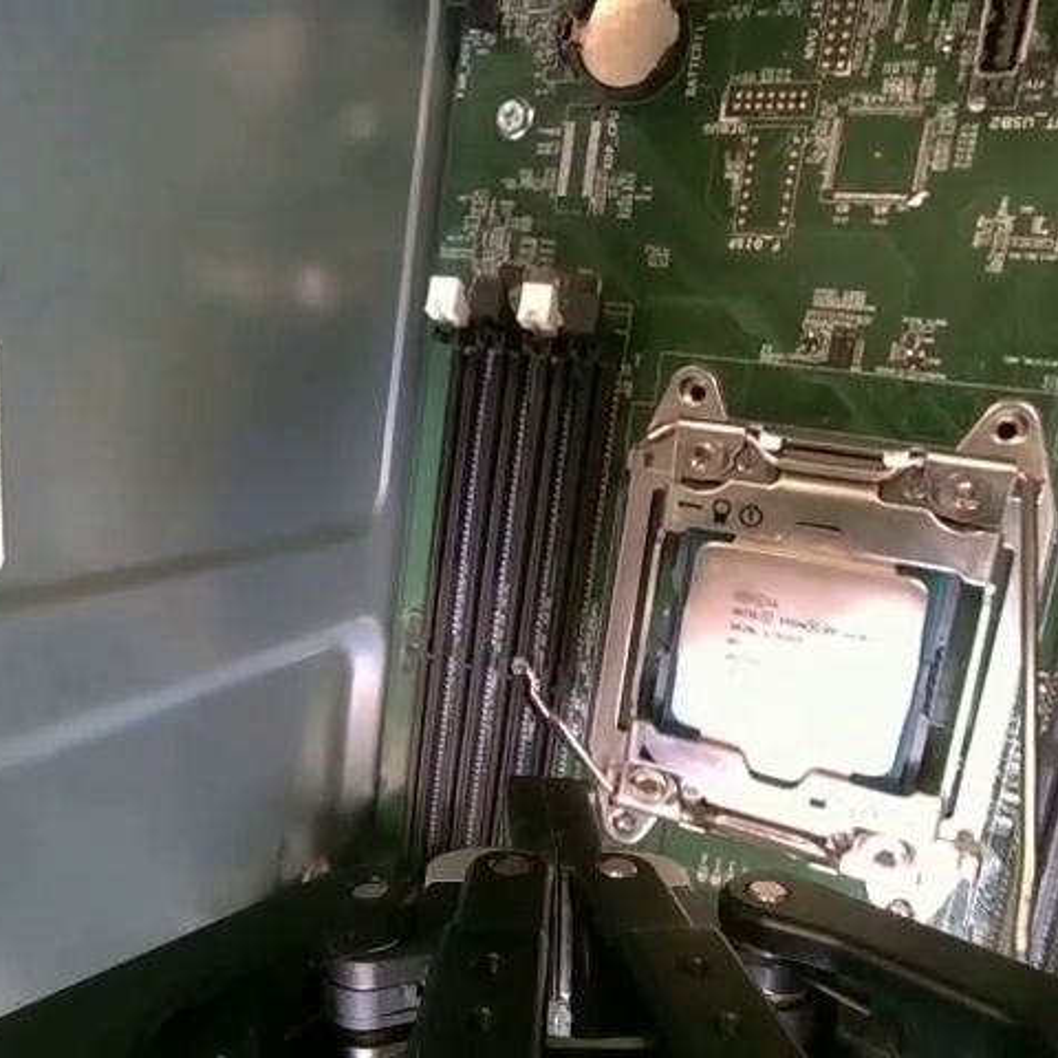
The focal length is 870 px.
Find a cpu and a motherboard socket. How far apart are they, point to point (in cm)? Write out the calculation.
Cpu: pixel (799, 664), depth ≈ 16.3 cm
Motherboard socket: pixel (832, 472), depth ≈ 15.8 cm
Offset across the image ≈ 3.6 cm
Depth offset = 16.3 − 15.8 = 0.5 cm
Straight-line distance = √(offset across the image² + depth offset²) = √(3.6² + 0.5²) = 3.6 cm
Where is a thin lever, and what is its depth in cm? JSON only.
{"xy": [569, 737], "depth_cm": 19.3}
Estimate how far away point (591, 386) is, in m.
0.178
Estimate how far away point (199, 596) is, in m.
0.151
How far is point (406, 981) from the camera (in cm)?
10.5
